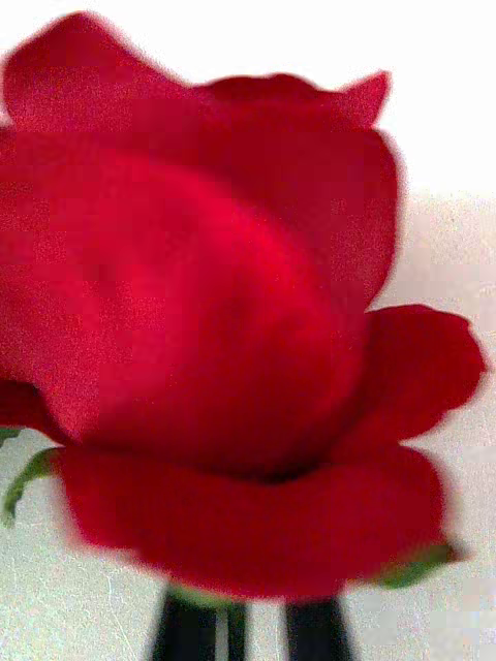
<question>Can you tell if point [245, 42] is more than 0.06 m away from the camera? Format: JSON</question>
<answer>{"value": true}</answer>
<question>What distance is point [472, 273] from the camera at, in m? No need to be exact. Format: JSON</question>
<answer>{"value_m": 0.10}</answer>
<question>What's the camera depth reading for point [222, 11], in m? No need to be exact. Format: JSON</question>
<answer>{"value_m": 0.10}</answer>
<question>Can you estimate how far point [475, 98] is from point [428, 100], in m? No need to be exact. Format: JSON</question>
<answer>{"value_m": 0.01}</answer>
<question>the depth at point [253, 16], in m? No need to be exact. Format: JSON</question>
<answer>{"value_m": 0.10}</answer>
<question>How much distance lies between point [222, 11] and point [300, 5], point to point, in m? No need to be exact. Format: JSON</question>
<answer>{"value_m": 0.02}</answer>
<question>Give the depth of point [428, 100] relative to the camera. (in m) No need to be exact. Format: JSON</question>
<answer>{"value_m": 0.10}</answer>
